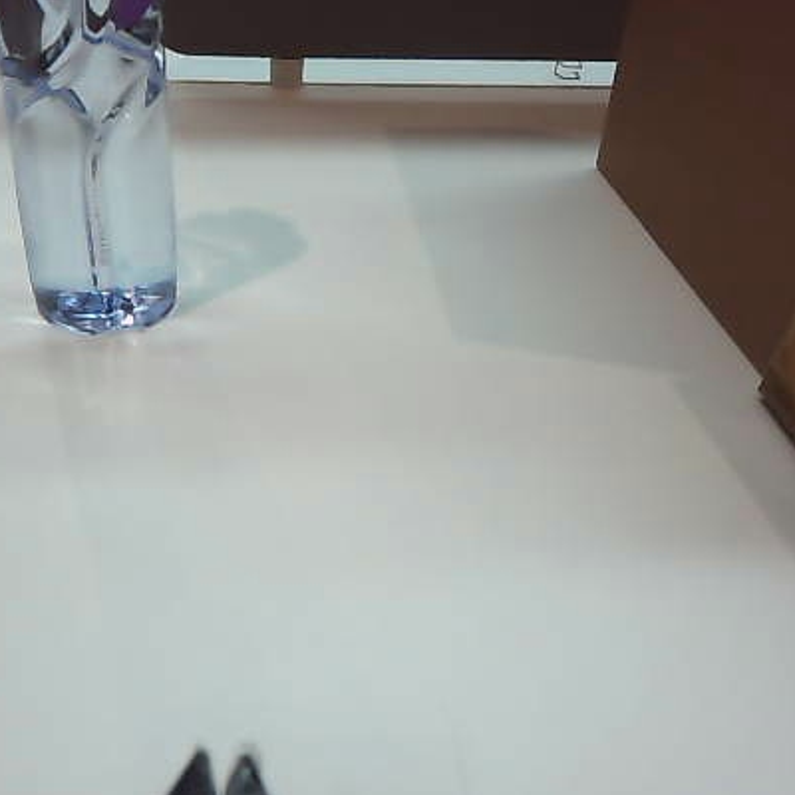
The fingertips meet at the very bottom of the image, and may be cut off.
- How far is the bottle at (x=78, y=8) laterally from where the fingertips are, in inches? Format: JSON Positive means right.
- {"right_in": -2.8}
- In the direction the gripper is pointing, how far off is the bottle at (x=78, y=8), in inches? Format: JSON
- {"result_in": 10.8}
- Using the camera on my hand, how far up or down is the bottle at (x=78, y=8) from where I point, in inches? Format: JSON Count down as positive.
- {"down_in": -2.1}
